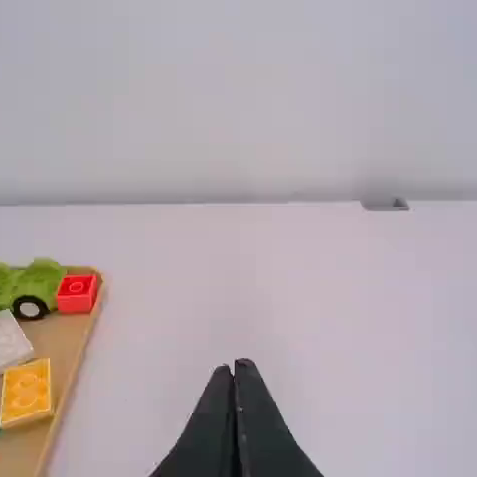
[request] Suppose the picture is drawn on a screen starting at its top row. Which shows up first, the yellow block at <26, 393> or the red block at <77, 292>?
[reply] The red block.
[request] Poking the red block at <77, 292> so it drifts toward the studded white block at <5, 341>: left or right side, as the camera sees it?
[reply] Right.
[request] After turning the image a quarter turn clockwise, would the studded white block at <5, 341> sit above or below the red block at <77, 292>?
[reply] Above.
